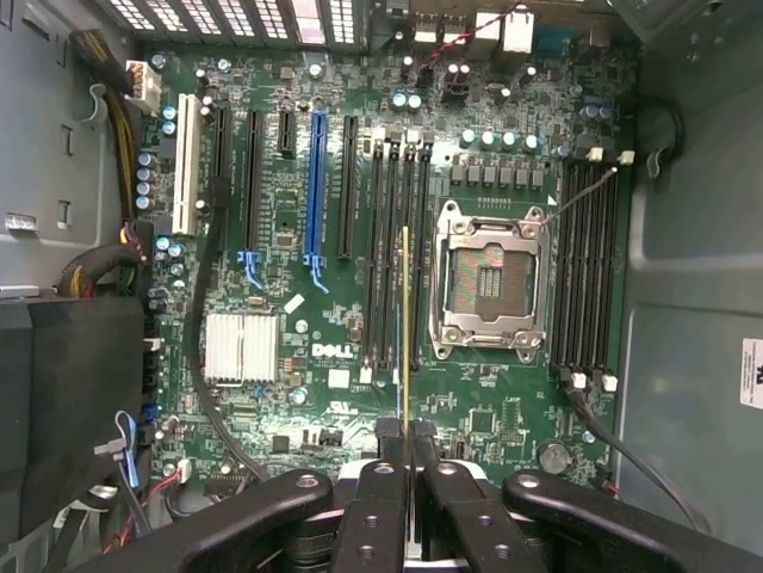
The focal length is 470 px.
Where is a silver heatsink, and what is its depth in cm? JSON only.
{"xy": [242, 346], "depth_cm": 30.0}
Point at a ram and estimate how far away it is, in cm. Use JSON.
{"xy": [420, 263], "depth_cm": 30.6}
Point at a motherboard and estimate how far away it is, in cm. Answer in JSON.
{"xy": [298, 288], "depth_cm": 30.6}
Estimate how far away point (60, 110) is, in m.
0.235
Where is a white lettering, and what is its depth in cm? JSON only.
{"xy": [329, 349], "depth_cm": 30.7}
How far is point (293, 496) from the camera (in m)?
0.095
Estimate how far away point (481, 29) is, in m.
0.260
